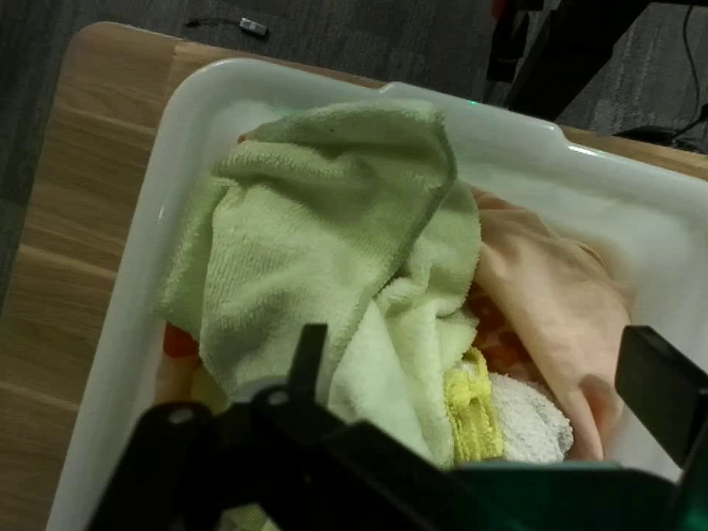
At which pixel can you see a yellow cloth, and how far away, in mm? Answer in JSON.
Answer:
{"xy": [474, 413], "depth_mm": 231}

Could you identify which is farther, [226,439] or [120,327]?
[120,327]

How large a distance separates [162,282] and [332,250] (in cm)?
8.3

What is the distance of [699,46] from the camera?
125.8 cm

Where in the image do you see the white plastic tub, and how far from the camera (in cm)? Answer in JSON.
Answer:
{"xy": [143, 222], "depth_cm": 24.9}

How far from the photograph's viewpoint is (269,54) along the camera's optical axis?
1.378m

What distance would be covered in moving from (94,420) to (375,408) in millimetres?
149

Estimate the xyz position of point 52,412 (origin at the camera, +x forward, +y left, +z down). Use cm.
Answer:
(64.1, 34.9, 17.1)

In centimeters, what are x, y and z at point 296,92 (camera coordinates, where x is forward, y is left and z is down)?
(24.4, 2.5, -7.8)

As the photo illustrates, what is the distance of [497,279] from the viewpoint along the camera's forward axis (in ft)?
0.846

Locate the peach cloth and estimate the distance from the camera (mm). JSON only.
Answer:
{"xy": [556, 287], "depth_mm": 259}

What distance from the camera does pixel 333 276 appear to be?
22.6cm

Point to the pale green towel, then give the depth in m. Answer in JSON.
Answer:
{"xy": [335, 243], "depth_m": 0.247}

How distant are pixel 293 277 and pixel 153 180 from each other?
8.1 centimetres

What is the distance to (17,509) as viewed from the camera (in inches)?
25.44

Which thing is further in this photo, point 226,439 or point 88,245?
point 88,245

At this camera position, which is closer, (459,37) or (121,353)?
(121,353)

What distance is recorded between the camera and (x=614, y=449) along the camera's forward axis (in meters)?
0.259

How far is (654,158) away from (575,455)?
18.0cm

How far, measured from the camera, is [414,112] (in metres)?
0.212

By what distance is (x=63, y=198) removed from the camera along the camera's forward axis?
0.637 m

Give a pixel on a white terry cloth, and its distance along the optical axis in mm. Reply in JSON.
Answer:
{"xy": [530, 420], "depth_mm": 247}
